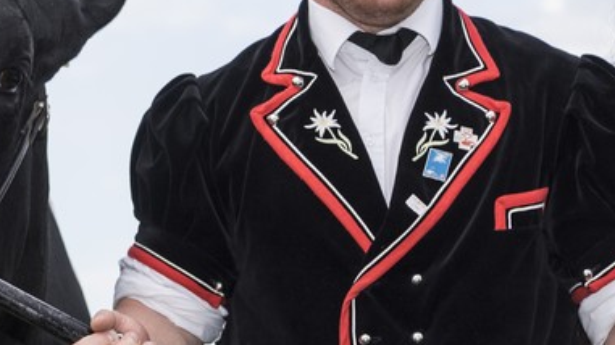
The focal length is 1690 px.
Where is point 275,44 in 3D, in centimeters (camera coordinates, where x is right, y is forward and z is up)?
(-7, 390, 30)

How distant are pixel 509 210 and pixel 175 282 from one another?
76 centimetres

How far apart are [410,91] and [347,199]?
33 centimetres

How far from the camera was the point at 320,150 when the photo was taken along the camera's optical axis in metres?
3.63

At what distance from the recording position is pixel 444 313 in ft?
11.5

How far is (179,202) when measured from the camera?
3.78 metres

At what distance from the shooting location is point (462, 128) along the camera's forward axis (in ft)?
11.9

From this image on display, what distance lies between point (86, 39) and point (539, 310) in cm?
131

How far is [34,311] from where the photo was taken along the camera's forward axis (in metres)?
3.18

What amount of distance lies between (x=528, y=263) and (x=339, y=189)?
428 millimetres

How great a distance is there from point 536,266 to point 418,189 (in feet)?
0.98

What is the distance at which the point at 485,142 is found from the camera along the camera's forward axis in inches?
142

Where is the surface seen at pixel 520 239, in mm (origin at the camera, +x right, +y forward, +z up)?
(449, 3564, -141)

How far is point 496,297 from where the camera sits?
3527mm

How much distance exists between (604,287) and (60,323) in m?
1.13

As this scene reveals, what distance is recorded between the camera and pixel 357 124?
369cm

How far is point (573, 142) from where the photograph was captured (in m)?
3.64

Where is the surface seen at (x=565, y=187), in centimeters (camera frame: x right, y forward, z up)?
(55, 362, -3)
